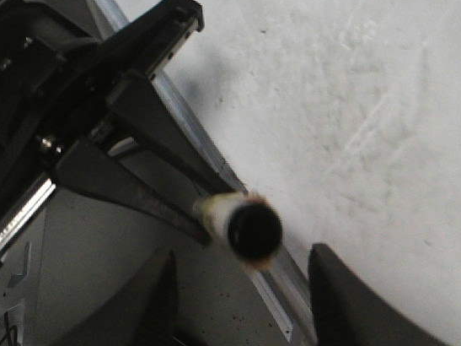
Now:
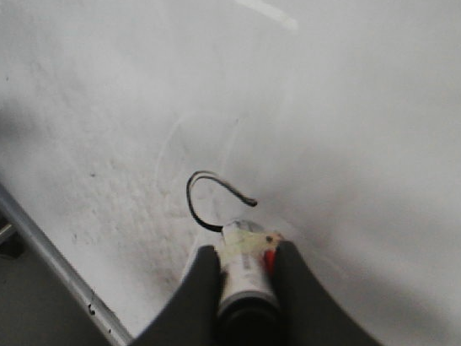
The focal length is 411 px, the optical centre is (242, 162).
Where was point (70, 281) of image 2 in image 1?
[201, 149]
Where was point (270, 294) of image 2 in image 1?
on the gripper
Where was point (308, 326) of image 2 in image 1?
on the gripper
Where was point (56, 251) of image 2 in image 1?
[191, 119]
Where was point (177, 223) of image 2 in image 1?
[361, 79]
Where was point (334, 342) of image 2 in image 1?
on the gripper
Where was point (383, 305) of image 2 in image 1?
out of view
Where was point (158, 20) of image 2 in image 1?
out of view
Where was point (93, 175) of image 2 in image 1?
[264, 31]
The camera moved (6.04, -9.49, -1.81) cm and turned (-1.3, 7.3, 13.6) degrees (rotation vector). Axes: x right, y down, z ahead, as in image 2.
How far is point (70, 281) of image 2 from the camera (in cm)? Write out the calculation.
In image 1: (201, 149)
Lens distortion: small
With the camera's turn undone = (201, 149) rotated by (1.3, -7.3, -13.6) degrees = (144, 156)
Disparity in y = 156 − 281 = -125 px
Pixels from centre = 156 − 162 = -6 px
Depth = (focal length × move down − pixels from centre × move ahead) / disparity = (411 × (-9.49) − (-6) × (-1.81)) / (-125) = (-3900.39 − 10.86) / (-125) = -3911.25 / (-125) = 31.3 cm
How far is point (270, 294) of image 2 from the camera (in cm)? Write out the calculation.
In image 1: it moves with the camera, so can't triangulate
Estimated depth ≈ 8.5 cm
